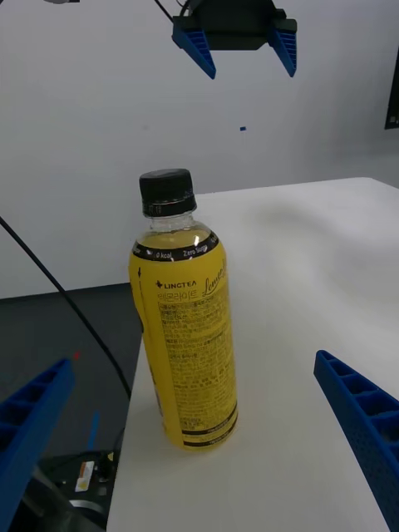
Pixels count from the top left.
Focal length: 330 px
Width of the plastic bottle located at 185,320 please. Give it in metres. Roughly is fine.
About 0.06 m.
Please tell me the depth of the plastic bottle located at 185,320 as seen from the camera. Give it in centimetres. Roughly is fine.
Estimated at 19 cm.
